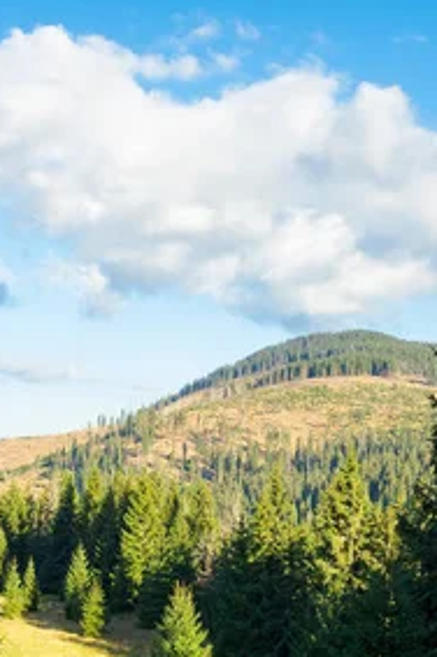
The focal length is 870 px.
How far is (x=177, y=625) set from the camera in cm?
4623

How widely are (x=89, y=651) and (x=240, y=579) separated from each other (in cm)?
1613

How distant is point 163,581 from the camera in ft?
255

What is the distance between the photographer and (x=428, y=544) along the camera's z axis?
56.4 feet

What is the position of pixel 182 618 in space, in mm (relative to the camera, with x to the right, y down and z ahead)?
(-2055, 16015, 46511)

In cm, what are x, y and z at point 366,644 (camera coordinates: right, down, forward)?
(267, 573, 1501)

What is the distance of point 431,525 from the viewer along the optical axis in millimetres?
17662

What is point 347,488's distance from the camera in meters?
52.8

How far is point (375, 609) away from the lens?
15273 millimetres

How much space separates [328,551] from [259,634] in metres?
12.7

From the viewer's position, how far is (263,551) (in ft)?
207

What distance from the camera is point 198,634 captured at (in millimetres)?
45750

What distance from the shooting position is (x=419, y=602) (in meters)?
16.5

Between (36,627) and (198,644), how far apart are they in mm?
33268

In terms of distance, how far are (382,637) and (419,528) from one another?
425 cm

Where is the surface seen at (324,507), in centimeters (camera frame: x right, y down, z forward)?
(689, 1170, 5559)
